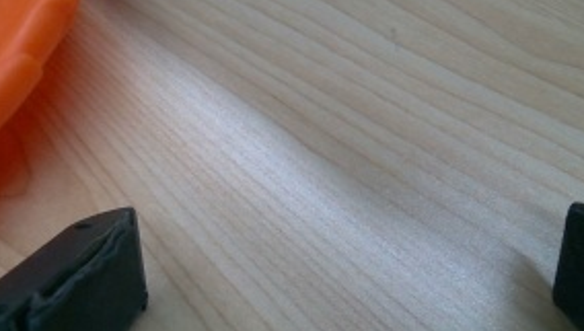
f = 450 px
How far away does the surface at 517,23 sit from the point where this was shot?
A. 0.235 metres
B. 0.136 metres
B.
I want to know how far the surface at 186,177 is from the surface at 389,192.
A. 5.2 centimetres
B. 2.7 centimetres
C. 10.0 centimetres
A.
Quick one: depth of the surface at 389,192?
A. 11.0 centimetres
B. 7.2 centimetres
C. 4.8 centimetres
A.
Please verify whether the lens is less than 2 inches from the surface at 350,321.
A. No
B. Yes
A.
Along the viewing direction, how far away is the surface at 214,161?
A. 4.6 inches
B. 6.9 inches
A.
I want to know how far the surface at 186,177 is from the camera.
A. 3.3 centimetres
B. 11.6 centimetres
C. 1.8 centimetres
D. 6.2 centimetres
B.
